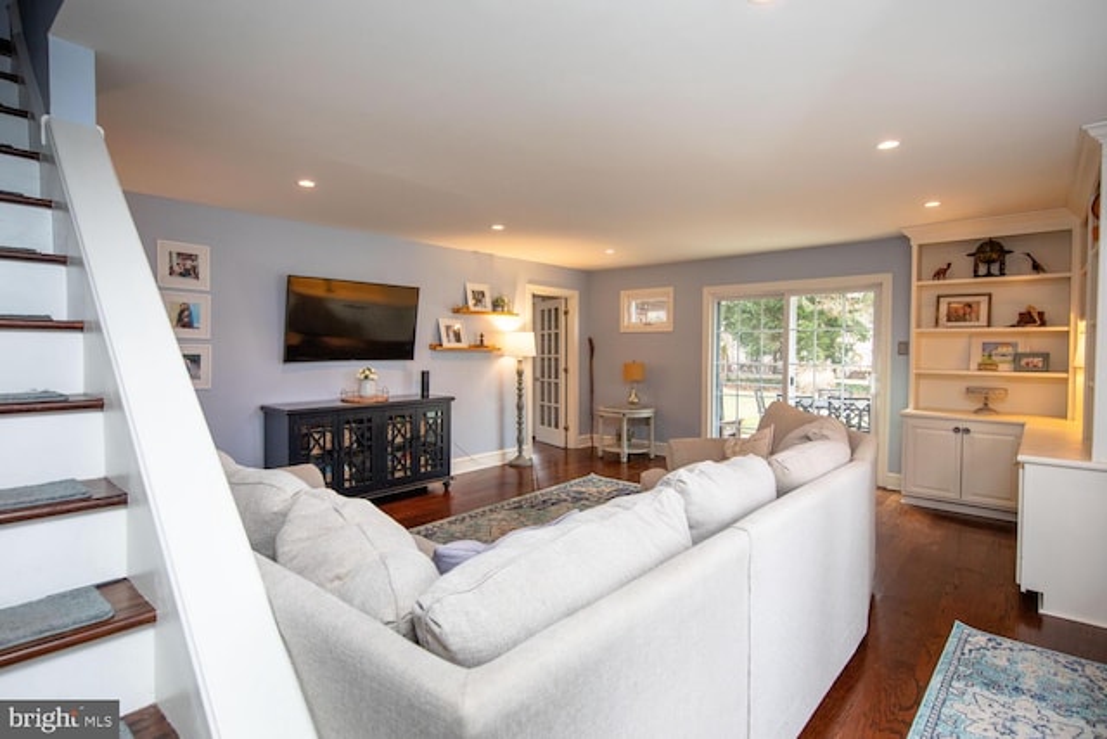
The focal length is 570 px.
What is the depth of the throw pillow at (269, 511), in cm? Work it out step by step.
Edges: (218, 451), (300, 492)
True size ≈ 25.4 cm
Apparent size = √((300 − 218)² + (492 − 451)²) = 92 px
Distance = focal length × true size ÷ apparent size = 570 × 25.4 ÷ 92 = 157.4 cm
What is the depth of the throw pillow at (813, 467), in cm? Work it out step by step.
Edges: (775, 480), (849, 445)
True size ≈ 31.6 cm
Apparent size = √((849 − 775)² + (480 − 445)²) = 82 px
Distance = focal length × true size ÷ apparent size = 570 × 31.6 ÷ 82 = 219.7 cm
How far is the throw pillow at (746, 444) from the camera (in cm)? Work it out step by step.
Edges: (724, 454), (773, 439)
True size ≈ 30.6 cm
Apparent size = √((773 − 724)² + (454 − 439)²) = 51 px
Distance = focal length × true size ÷ apparent size = 570 × 30.6 ÷ 51 = 342.0 cm
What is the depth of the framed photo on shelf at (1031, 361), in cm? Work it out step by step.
Edges: (1013, 361), (1049, 361)
True size ≈ 28.3 cm
Apparent size = 1049 − 1013 = 36 px
Distance = focal length × true size ÷ apparent size = 570 × 28.3 ÷ 36 = 448.1 cm
